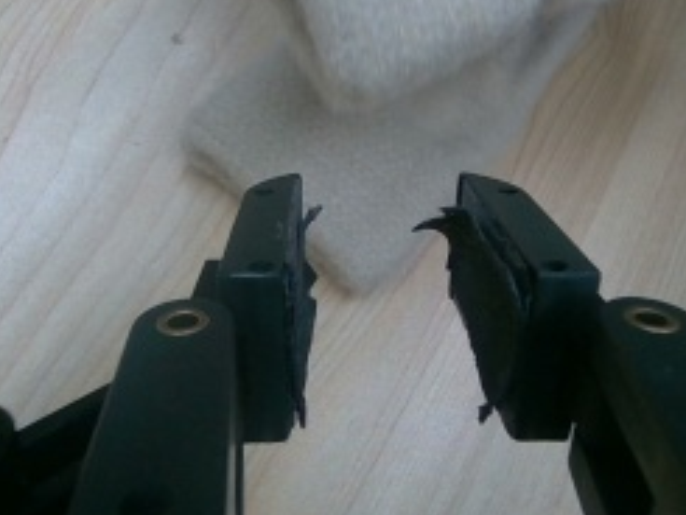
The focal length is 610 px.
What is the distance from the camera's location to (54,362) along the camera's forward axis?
158mm

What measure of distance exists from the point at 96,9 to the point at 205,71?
1.61 inches

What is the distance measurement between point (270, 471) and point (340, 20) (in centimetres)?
11.4

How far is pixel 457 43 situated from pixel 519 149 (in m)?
0.10

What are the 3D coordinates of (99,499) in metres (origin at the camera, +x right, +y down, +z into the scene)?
(-0.021, 0.020, 0.052)

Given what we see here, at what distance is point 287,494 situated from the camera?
16.2 cm

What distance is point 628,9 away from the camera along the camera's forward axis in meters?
0.25

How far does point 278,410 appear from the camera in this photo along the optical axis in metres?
0.08

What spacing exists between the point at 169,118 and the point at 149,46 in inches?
1.09

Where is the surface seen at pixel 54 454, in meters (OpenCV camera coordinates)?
(-0.032, 0.022, 0.067)

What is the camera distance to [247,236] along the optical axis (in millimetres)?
87

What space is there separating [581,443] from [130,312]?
0.411 ft

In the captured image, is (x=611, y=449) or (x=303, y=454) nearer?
(x=611, y=449)

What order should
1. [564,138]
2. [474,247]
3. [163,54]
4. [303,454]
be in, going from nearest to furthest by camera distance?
[474,247], [303,454], [163,54], [564,138]

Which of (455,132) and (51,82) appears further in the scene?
(455,132)

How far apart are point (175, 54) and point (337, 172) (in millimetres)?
66

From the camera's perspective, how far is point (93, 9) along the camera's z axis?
193 millimetres

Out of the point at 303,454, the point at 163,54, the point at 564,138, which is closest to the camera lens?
the point at 303,454

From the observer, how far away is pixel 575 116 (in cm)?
22.5

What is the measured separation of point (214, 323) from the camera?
7.4 centimetres

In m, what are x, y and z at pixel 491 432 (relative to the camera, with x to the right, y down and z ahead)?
(0.044, 0.051, 0.180)

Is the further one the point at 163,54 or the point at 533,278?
the point at 163,54

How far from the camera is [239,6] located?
8.11 inches
